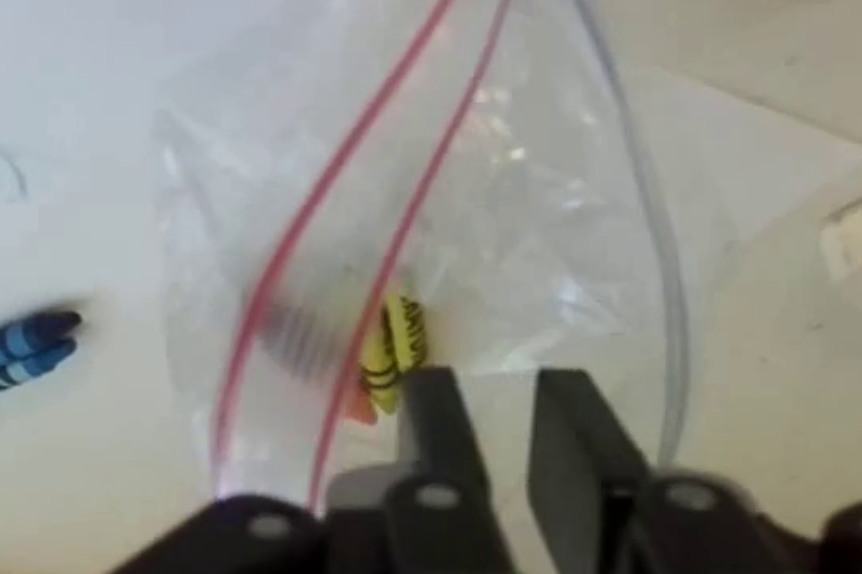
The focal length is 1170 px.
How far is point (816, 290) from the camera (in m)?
0.26
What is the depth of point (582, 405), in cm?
15.3
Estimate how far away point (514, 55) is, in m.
0.20
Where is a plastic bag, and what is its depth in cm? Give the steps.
Pixel: (400, 141)
Opposite edges: (163, 233), (629, 114)
Size in the image = √((629 - 163)² + (233 - 114)²) = 481 px
Actual size ≈ 9.1 cm
Distance = focal length · actual size / size in the image = 1170 · 9.1 / 481 = 22.1 cm
